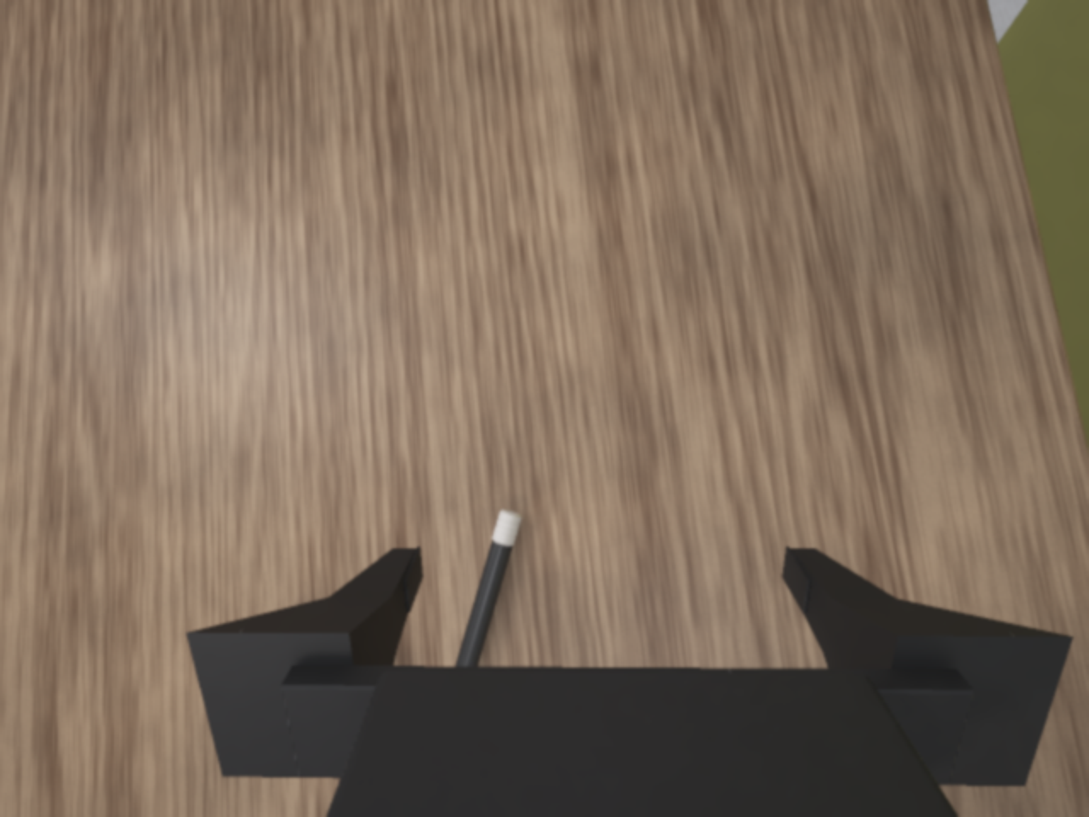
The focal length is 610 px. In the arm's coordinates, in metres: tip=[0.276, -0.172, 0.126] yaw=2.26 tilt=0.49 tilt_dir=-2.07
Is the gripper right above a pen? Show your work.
Pen: pixel (489, 588)
Where the gripper would land: (631, 534)
Offset right in the picture ≈ -0.060 m
Offset up in the picture ≈ -0.022 m
Picture right, in the arm's axes = (cos(yaw), sin(yaw)) = (cos(2.26), sin(2.26)) = (-0.636, 0.772)
Picture up, in the arm's axes = (-sin(yaw), cos(yaw)) = (-0.772, -0.636)
Move = offset right * picture right + offset up * picture up = -0.060 * (-0.636, 0.772) + (-0.022) * (-0.772, -0.636) = (0.055, -0.032) m
New position = tip + move = (0.276, -0.172) + (0.055, -0.032) = (0.331, -0.204) m
Distance to move = sqrt(0.055^2 + (-0.032)^2) = 0.064 m
Lined up (within 0.02 m)? 0.064 >= 0.02, so no
